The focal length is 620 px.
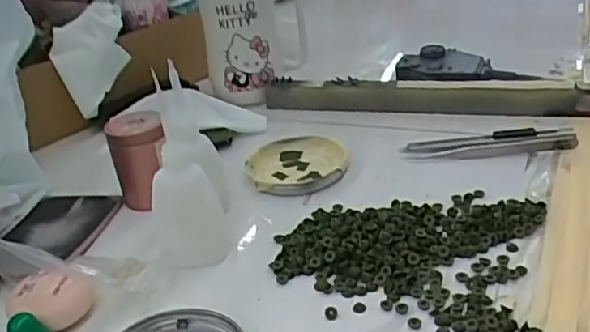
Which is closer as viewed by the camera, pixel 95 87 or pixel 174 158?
pixel 174 158

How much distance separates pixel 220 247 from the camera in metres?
0.399

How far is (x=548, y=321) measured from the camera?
0.314 m

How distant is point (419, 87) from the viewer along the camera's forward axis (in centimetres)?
55.7

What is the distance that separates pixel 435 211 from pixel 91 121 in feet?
1.174

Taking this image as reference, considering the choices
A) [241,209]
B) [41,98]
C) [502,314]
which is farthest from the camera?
[41,98]

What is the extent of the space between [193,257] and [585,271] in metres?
0.229

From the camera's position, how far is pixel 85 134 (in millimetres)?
600

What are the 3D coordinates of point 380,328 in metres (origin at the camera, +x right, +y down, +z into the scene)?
(0.046, 0.087, 0.334)

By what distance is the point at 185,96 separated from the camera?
59.6 centimetres

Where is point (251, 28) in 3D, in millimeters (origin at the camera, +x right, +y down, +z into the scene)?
(-41, -130, 588)

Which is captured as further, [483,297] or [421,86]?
[421,86]

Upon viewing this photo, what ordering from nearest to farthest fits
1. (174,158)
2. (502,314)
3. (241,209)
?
(502,314), (174,158), (241,209)

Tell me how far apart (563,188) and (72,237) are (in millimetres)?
339

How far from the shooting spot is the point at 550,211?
39.6cm

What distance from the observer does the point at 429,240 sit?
0.387 m

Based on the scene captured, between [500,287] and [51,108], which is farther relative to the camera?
[51,108]

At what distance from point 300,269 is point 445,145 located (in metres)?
0.183

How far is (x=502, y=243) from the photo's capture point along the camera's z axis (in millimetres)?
383

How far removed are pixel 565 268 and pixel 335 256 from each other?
0.424 feet

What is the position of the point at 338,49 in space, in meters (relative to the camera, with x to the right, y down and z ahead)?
(0.082, -0.220, 1.180)

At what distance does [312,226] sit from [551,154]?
191 millimetres

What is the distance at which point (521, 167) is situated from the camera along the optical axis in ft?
1.529
